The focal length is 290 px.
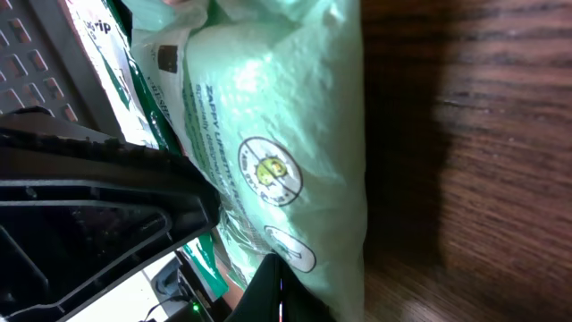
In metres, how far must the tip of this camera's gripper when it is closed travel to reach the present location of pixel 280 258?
0.012

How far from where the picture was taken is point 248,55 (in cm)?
5.1

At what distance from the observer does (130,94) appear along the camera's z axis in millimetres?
175

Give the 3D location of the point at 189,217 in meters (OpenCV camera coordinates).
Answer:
(-0.035, 0.021, 0.107)

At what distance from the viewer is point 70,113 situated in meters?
0.397

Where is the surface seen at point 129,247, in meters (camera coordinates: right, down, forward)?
(-0.058, 0.033, 0.108)

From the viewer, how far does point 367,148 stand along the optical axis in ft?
0.205

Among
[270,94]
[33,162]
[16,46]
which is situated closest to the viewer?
[270,94]

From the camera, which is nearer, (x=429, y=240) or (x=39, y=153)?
(x=429, y=240)

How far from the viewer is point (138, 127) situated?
0.662 feet

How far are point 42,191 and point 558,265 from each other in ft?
0.396

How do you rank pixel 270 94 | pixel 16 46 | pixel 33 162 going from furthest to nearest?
pixel 16 46
pixel 33 162
pixel 270 94

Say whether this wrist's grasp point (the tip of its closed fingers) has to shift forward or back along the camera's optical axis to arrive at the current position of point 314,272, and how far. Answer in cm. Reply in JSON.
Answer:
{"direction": "back", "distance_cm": 2.9}

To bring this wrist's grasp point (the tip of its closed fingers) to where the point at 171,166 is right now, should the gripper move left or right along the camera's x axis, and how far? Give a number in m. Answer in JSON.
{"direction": "left", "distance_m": 0.039}

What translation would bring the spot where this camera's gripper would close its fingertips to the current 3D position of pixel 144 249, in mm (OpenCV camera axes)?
(-53, -1, 17)

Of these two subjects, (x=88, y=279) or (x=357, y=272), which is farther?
(x=88, y=279)

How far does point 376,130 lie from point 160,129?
148 mm

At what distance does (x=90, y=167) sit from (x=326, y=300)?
8.2 centimetres

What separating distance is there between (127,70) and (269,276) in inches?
5.69

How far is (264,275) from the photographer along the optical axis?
75mm

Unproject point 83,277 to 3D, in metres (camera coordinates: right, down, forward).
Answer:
(-0.075, 0.044, 0.108)

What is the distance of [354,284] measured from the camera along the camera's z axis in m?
0.070

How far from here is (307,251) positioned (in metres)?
0.063

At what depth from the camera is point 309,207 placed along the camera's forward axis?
0.191ft

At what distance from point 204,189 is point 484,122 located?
0.278ft

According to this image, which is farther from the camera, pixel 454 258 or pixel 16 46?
pixel 16 46

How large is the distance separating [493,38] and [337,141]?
2.6 centimetres
